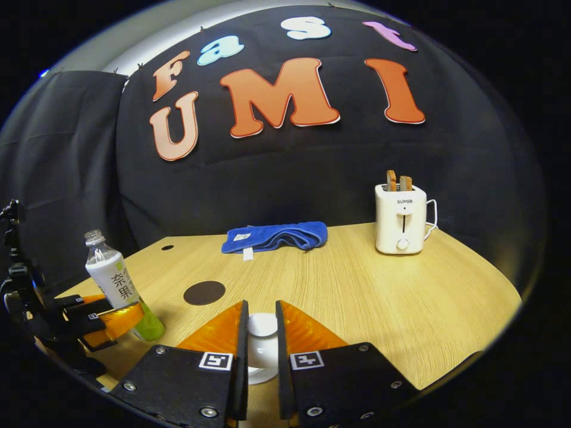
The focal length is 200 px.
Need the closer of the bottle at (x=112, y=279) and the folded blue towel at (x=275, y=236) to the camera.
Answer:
The bottle.
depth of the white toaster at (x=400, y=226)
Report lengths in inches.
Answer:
Around 13.7 in.
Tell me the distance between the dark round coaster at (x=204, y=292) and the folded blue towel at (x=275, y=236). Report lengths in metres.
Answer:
Around 0.277 m.
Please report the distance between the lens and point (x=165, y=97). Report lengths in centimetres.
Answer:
Around 57.3 cm.
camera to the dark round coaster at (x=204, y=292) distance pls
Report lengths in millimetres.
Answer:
Around 339 mm.
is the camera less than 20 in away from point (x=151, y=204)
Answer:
No.
